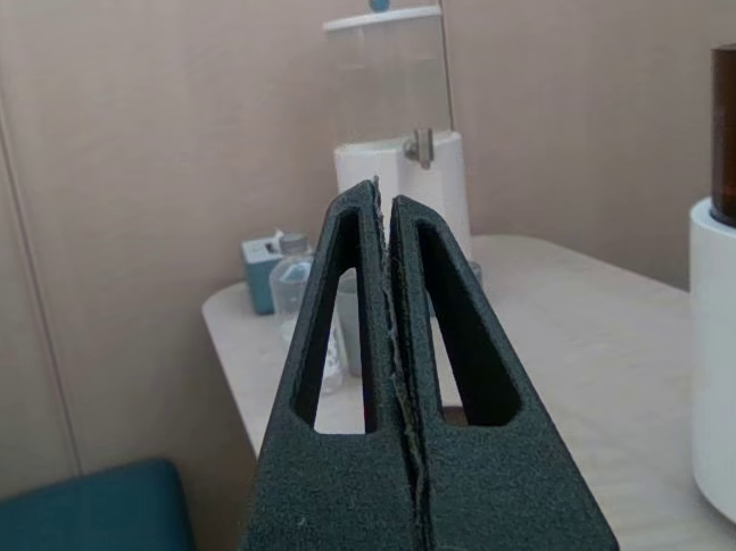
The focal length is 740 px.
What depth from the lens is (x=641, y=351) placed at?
0.924 m

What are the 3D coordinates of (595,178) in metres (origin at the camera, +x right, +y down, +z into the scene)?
(0.488, -0.211, 1.636)

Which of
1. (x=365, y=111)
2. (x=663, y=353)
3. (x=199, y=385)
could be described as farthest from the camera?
(x=199, y=385)

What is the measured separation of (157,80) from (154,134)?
0.309ft

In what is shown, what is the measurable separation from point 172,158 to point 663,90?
1.073 meters

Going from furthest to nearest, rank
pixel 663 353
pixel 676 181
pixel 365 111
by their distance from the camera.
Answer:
pixel 676 181
pixel 365 111
pixel 663 353

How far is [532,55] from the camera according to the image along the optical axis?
1.497 metres

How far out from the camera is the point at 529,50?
1493mm

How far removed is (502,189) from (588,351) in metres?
0.669

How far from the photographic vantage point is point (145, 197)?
129.0 cm

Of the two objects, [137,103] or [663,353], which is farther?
[137,103]

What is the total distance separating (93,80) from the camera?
119.8 cm

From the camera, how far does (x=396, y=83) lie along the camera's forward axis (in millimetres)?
1140

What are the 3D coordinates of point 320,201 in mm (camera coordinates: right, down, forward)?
(-93, -140, 1388)

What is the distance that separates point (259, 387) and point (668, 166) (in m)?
1.189

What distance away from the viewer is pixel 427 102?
1.170 m

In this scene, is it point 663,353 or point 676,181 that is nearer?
point 663,353

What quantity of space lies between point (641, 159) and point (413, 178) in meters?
0.771

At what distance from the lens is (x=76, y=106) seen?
120.0cm

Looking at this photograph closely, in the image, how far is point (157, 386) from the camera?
140.4cm

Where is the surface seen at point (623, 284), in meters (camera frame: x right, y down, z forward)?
(0.389, 0.012, 1.170)

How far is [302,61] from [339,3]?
4.90 inches

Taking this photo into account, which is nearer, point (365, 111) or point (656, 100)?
point (365, 111)
